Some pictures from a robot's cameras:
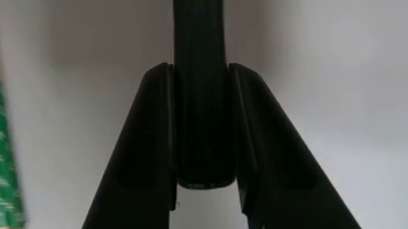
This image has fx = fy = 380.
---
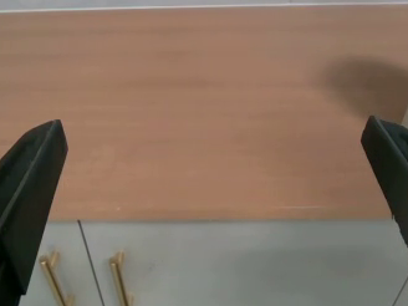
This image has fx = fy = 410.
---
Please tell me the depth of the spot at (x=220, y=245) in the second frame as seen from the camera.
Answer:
Approximately 45.4 cm.
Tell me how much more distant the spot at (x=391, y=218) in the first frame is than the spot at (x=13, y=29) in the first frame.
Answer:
Approximately 3.7 cm.
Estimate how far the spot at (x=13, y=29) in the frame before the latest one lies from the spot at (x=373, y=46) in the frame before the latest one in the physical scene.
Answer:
Approximately 17.0 cm.
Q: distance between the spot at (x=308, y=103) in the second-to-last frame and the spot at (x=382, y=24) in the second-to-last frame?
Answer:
Approximately 4.9 cm.
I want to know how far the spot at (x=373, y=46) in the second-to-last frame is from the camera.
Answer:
Approximately 17.8 cm.
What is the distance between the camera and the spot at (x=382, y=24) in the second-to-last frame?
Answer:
Approximately 17.5 cm.
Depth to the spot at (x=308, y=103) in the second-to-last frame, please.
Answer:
Approximately 18.3 cm.
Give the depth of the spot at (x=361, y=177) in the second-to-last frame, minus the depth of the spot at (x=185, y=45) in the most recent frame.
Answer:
-52.3 cm.
